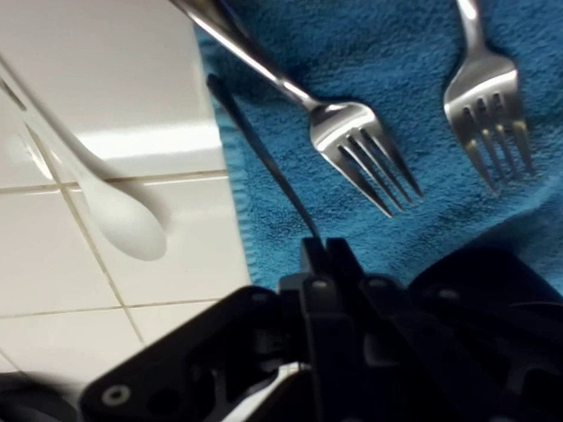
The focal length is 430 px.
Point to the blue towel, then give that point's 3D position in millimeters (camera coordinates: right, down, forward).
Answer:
[397, 52], at (44, -61, 169)

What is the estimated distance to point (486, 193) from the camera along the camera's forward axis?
0.747 feet

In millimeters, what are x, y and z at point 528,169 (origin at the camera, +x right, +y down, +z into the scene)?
(118, -20, 216)

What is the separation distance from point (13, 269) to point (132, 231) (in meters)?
0.085

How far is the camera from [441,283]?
258 mm

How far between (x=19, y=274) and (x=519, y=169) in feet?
0.934

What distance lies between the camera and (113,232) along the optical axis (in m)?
0.235

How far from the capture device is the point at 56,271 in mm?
256

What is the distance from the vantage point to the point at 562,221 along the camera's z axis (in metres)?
0.250

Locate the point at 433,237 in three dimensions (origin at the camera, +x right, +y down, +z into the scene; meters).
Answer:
(0.085, 0.015, 0.249)

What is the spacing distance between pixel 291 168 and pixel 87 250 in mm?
131

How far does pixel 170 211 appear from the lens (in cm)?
22.8

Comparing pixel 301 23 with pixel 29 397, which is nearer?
pixel 301 23

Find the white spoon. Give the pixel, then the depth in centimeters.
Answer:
(127, 225), 23.2 centimeters

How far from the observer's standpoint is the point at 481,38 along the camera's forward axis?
16.7cm

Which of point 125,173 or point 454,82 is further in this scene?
point 125,173

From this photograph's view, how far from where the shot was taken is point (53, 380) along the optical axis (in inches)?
14.08

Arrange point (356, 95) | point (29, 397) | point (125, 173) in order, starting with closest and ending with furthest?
point (356, 95) → point (125, 173) → point (29, 397)

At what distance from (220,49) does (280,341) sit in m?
0.110

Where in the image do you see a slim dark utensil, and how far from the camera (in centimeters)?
(258, 145), 19.3 centimeters
